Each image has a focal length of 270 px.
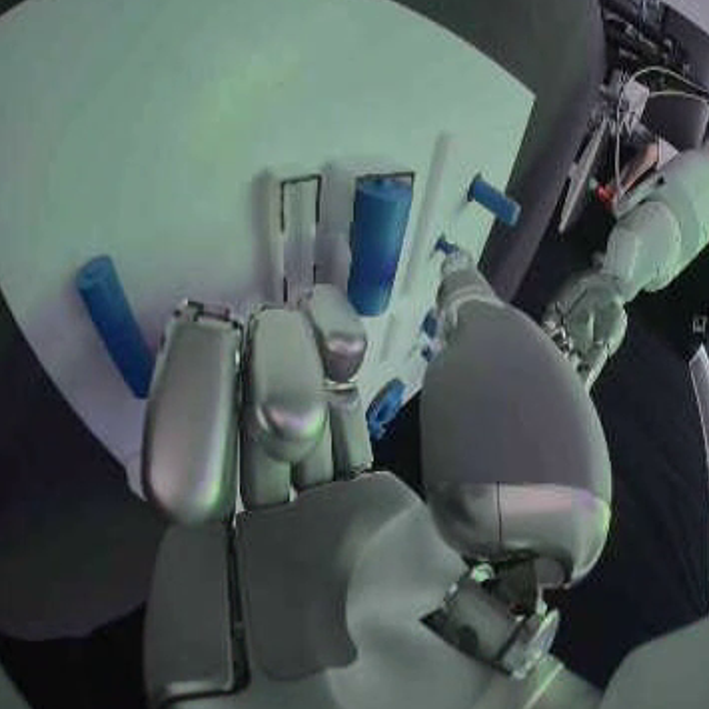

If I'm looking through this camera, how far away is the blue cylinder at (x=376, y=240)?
123 mm.
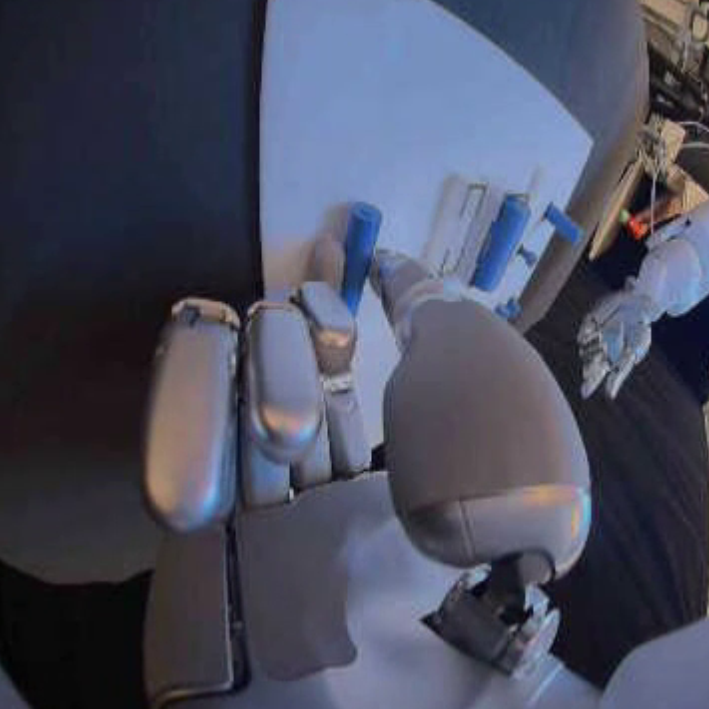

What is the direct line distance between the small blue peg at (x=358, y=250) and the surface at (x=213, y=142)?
71 mm.
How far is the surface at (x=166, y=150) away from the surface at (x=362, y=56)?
75 mm.
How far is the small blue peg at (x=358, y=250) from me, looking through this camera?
119 mm.
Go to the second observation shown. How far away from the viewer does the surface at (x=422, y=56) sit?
84 mm.
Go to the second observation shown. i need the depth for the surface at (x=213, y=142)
72 mm.
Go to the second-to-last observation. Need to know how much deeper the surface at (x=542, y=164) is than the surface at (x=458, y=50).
196 mm.
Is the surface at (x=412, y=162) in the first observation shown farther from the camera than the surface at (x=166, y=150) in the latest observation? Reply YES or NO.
YES.
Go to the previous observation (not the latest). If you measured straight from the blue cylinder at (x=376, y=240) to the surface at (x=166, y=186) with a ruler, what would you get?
92 mm.
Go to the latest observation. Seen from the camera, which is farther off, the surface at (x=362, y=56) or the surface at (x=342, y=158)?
The surface at (x=342, y=158).
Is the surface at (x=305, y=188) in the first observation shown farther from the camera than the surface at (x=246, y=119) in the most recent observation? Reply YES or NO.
YES.
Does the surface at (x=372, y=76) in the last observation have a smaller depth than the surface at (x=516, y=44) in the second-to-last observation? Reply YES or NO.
YES.
